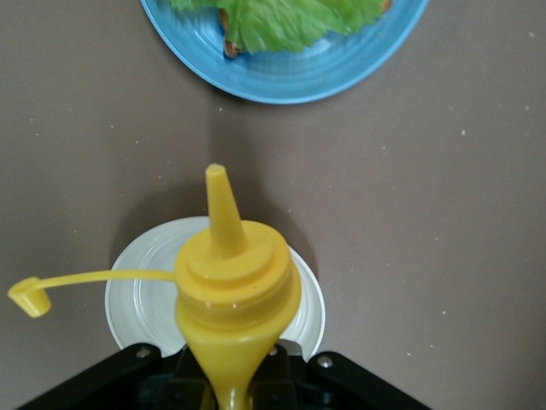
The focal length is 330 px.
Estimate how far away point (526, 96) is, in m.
0.26
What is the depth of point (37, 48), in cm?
25.8
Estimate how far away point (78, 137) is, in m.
0.28
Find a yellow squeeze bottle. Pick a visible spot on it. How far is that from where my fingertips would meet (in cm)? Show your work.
Where the fingertips would meet: at (253, 326), depth ≈ 16.4 cm
Yellow squeeze bottle: at (235, 272), depth ≈ 10.1 cm
Ahead = object depth − fingertip depth = 10.1 − 16.4 = -6.3 cm
Right of the fingertips ≈ -0.1 cm
Down from the fingertips ≈ -4.0 cm
Total distance = √(ahead² + right² + down²) = √((-6.3)² + (-0.1)² + (-4.0)²) = 7.5 cm
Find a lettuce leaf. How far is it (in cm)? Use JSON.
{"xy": [271, 26], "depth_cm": 21.2}
